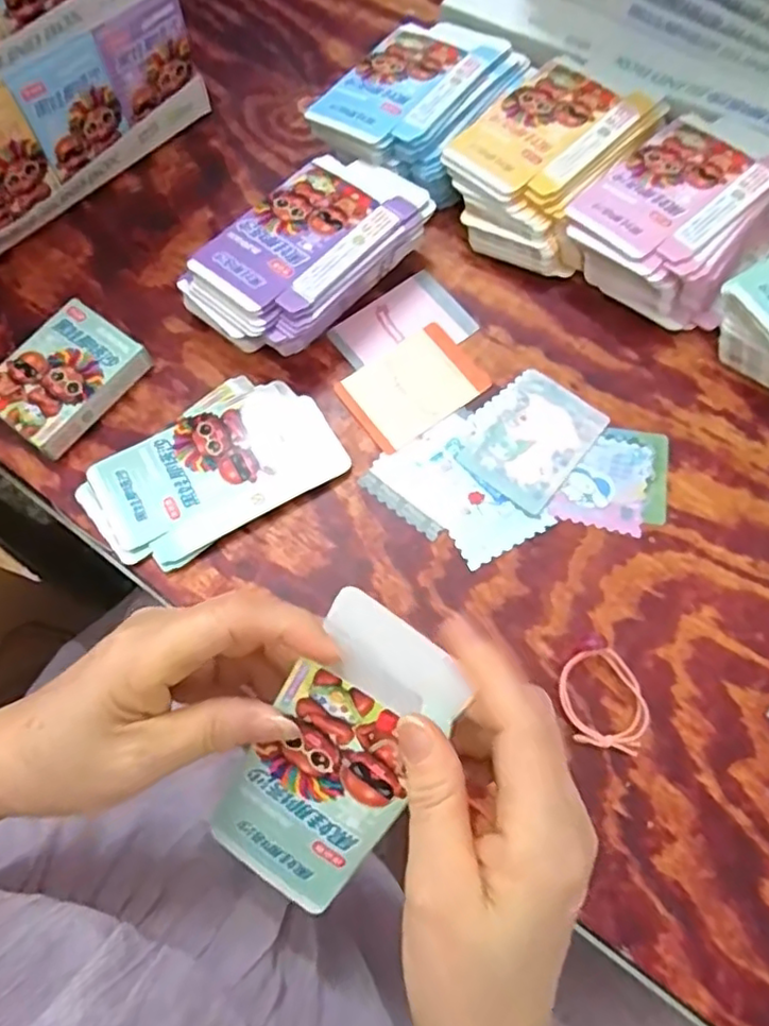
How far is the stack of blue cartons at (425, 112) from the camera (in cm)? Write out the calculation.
Opposite edges: (452, 24), (376, 164)
True size ≈ 11.9 cm
Size in the image = √((452 - 376)² + (164 - 24)²) = 159 px
Focal length ≈ 660 px
Distance = focal length × true size / size in the image = 660 × 11.9 / 159 = 49.4 cm
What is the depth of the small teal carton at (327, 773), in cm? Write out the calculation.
Opposite edges: (414, 628), (263, 881)
True size ≈ 12.1 cm
Size in the image = √((414 - 263)² + (881 - 628)²) = 295 px
Distance = focal length × true size / size in the image = 660 × 12.1 / 295 = 27.1 cm
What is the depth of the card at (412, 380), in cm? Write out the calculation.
Opposite edges: (359, 422), (464, 352)
True size ≈ 8.5 cm
Size in the image = √((464 - 359)² + (422 - 352)²) = 126 px
Distance = focal length × true size / size in the image = 660 × 8.5 / 126 = 44.5 cm
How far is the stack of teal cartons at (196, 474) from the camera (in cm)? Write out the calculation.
Opposite edges: (99, 533), (318, 406)
True size ≈ 16.2 cm
Size in the image = √((318 - 99)² + (533 - 406)²) = 253 px
Distance = focal length × true size / size in the image = 660 × 16.2 / 253 = 42.3 cm
